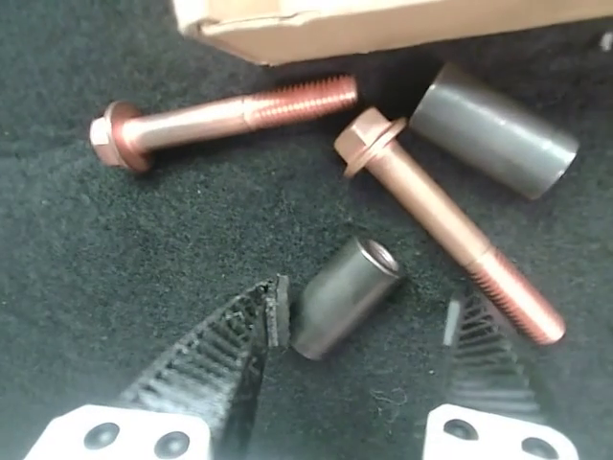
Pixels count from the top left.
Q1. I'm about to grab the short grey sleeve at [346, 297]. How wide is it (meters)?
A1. Best guess: 0.018 meters.

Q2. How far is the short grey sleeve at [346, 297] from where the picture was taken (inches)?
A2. 4.7 inches, roughly.

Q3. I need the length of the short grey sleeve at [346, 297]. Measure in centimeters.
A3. I'd guess 4.0 centimeters.

